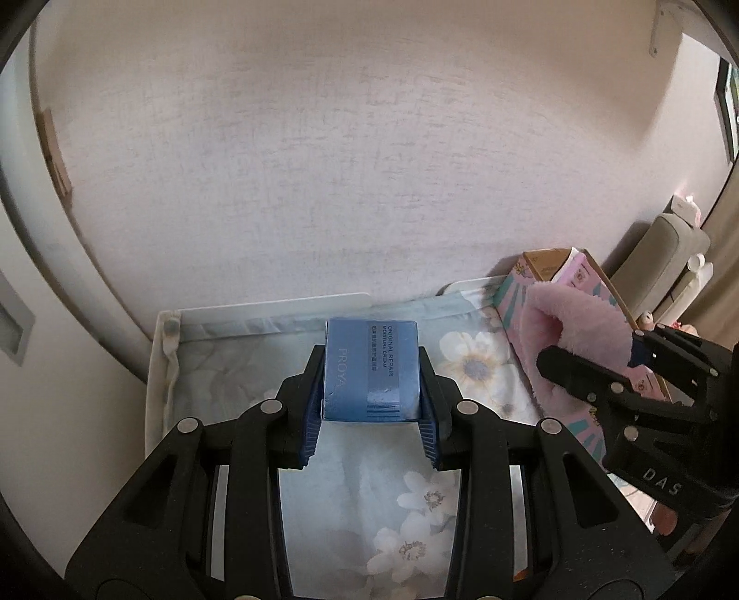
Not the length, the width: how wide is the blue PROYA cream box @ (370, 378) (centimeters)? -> 3.5 centimeters.
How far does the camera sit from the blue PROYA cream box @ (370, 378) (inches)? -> 4.0 inches.
